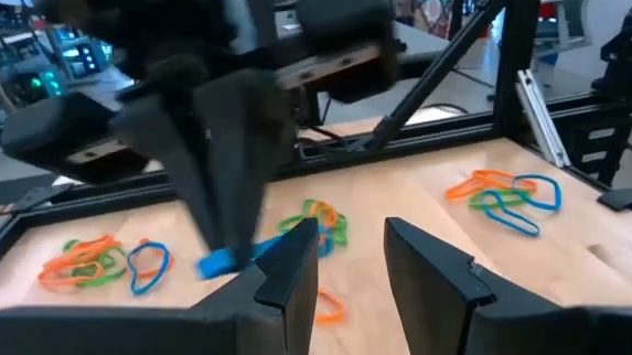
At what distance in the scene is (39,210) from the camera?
0.491m

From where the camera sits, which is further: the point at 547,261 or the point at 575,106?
the point at 575,106

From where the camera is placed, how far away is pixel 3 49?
11.761 feet

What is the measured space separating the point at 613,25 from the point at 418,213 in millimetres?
3637

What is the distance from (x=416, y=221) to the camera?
1.351 ft

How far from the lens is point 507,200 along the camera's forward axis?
1.378ft

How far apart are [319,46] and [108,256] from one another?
0.378 metres

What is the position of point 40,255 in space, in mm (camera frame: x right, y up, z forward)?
(-334, -94, 431)

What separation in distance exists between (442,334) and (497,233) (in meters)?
0.354

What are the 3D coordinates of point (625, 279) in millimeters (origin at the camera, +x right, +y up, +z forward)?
(272, -90, 307)

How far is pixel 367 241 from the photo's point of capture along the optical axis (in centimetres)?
38.9

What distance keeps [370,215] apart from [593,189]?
273mm

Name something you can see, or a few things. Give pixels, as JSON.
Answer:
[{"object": "blue rubber band", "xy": [223, 265]}]

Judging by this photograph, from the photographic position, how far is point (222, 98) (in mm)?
147

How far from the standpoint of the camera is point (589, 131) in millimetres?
582

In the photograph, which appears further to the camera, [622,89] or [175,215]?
[622,89]

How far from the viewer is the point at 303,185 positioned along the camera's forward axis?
1.659 ft

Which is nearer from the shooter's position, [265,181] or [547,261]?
[265,181]
